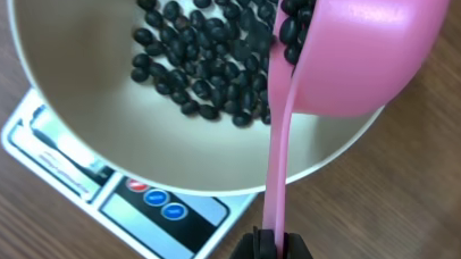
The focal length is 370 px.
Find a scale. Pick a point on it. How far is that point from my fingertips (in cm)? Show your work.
Where the fingertips would meet: pixel (271, 251), depth ≈ 9.5 cm
Scale: pixel (174, 225), depth ≈ 23.4 cm
Ahead = object depth − fingertip depth = 23.4 − 9.5 = 13.9 cm
Right of the fingertips ≈ -6.2 cm
Down from the fingertips ≈ 3.5 cm
Total distance = √(ahead² + right² + down²) = √(13.9² + (-6.2)² + 3.5²) = 15.6 cm
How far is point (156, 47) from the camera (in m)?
0.21
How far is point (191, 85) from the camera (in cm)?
21.3
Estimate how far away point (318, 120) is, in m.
0.18
